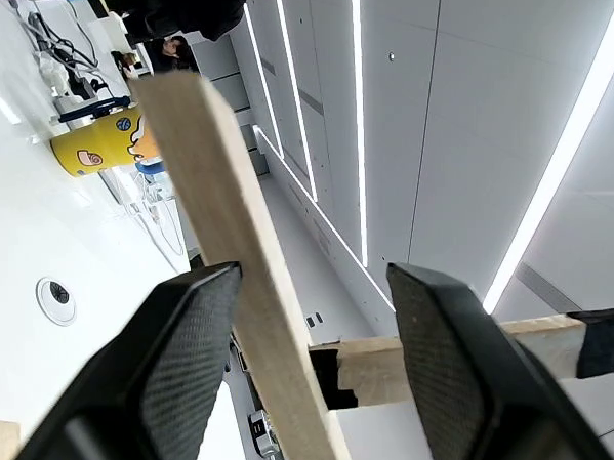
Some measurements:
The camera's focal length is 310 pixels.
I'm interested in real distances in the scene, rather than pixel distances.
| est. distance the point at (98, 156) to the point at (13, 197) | 18.2 cm |
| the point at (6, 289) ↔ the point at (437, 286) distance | 36.7 cm |
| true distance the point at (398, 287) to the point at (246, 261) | 4.8 cm |
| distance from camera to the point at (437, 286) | 7.0 cm |
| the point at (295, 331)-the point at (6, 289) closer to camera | the point at (295, 331) |
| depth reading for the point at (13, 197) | 34.6 cm |
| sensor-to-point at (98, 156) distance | 50.9 cm |
